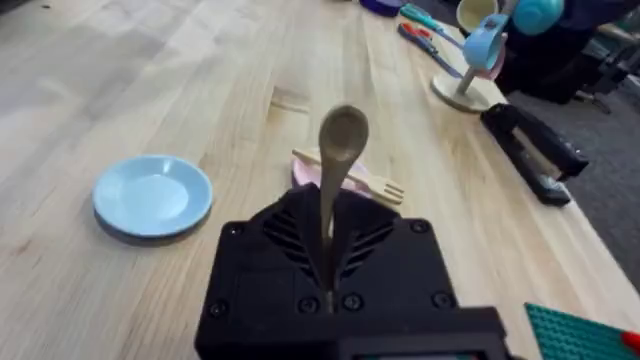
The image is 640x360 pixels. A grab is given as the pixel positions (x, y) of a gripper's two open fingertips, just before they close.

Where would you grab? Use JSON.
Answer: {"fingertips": [[84, 199], [217, 199]]}

